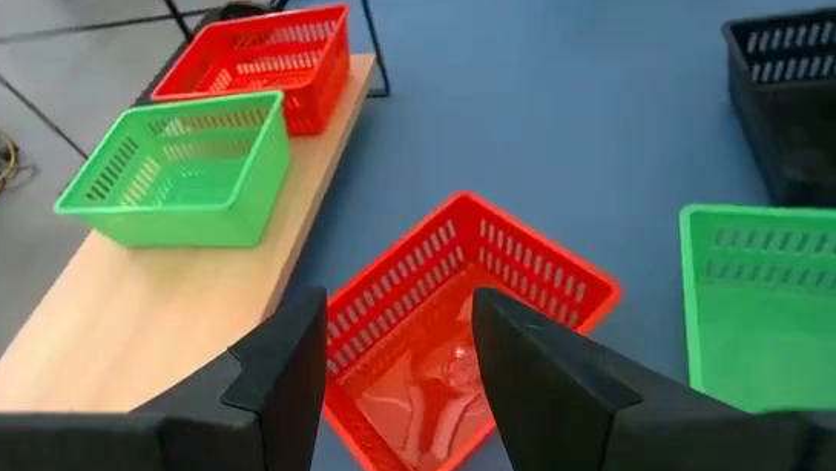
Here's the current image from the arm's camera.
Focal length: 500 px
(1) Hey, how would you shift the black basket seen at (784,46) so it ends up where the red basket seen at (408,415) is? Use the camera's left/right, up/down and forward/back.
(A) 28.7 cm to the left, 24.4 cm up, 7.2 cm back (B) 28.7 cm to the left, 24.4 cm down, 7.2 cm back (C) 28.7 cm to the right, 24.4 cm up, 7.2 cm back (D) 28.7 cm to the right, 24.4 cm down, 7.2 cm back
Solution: (B)
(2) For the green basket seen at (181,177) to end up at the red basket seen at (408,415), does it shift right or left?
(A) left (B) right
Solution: (B)
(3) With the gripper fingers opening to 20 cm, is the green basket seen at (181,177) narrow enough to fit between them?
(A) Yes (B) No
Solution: (A)
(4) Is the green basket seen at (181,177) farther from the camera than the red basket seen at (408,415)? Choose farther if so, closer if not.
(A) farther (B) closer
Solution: (A)
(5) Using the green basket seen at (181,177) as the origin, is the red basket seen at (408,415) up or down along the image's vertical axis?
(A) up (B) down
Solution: (B)
